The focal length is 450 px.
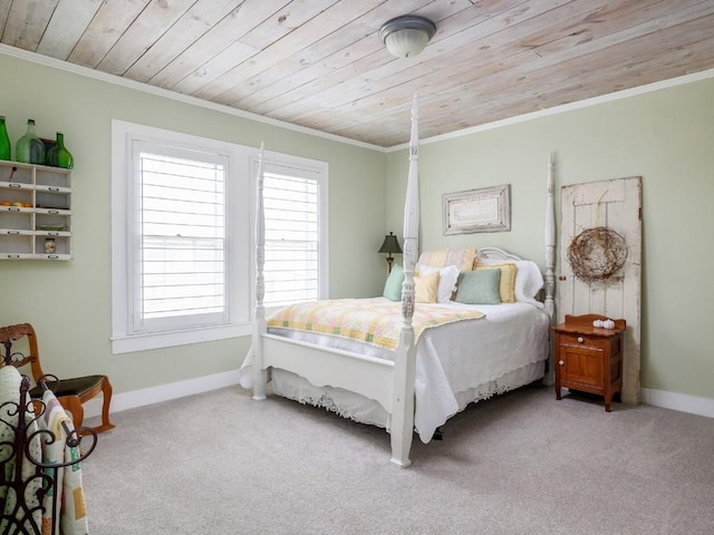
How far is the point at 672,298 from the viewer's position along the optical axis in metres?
3.52

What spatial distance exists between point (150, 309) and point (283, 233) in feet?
4.81

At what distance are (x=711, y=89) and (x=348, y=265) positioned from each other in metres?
3.50

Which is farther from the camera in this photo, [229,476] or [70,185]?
[70,185]

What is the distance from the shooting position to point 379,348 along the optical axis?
9.35 ft

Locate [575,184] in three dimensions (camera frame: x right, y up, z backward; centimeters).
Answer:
(193, 74, -401)

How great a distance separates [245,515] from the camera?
207 cm

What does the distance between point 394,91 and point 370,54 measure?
28.8 inches

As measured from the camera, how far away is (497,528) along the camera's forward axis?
196cm

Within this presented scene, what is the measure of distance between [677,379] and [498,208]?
6.79 ft

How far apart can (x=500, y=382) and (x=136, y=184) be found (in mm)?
3212

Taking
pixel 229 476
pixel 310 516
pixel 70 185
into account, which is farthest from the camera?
pixel 70 185

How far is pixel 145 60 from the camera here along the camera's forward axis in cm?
312

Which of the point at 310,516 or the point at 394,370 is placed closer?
the point at 310,516

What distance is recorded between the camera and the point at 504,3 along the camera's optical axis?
239 cm

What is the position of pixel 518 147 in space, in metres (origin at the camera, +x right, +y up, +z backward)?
(1.56, 1.16, -4.39)

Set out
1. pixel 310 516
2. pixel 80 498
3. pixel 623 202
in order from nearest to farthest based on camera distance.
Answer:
1. pixel 80 498
2. pixel 310 516
3. pixel 623 202

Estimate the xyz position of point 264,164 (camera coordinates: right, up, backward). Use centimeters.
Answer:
(-88, 99, -436)

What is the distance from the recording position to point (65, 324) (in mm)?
3213

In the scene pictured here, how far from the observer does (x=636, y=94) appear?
11.9 ft

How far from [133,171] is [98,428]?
1.89 metres

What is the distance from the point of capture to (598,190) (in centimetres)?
386

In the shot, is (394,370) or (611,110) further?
(611,110)
